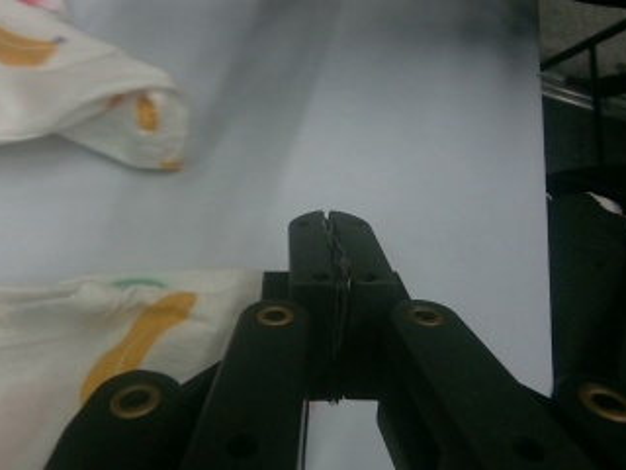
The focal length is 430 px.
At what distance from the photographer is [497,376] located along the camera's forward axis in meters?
0.06

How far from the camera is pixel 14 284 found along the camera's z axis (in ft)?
0.45

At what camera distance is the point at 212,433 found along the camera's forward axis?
1.98 inches

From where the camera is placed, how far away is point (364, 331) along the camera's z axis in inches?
3.33

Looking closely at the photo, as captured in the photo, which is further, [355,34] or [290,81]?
[355,34]

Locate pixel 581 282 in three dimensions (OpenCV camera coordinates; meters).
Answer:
(0.133, 0.024, 0.219)

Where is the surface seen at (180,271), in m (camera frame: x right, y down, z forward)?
(-0.047, 0.013, 0.150)

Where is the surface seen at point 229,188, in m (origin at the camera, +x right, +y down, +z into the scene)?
(-0.033, -0.018, 0.168)

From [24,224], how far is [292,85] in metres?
0.13

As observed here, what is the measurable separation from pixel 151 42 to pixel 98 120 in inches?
2.52

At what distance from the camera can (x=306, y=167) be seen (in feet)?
0.58

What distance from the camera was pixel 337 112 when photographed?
0.637 ft

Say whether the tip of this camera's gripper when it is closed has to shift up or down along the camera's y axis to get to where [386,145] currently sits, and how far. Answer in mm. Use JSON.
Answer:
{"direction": "up", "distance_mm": 47}

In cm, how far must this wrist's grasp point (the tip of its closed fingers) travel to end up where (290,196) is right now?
6.2

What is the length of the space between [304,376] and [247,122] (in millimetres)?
143

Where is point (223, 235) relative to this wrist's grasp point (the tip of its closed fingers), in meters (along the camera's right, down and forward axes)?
(-0.036, -0.007, 0.044)

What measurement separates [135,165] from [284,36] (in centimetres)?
10.2

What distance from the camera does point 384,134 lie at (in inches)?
7.60

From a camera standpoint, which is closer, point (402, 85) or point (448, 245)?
point (448, 245)

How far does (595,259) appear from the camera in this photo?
22.8cm

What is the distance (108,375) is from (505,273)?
0.478 ft

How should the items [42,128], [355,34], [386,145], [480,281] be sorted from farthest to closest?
1. [355,34]
2. [386,145]
3. [480,281]
4. [42,128]

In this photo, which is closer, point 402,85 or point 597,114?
point 402,85

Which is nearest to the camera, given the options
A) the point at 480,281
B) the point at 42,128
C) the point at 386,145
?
the point at 42,128

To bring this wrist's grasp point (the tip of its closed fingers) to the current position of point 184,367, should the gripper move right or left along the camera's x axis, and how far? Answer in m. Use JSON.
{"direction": "left", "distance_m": 0.038}

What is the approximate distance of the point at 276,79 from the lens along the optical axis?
0.648 feet
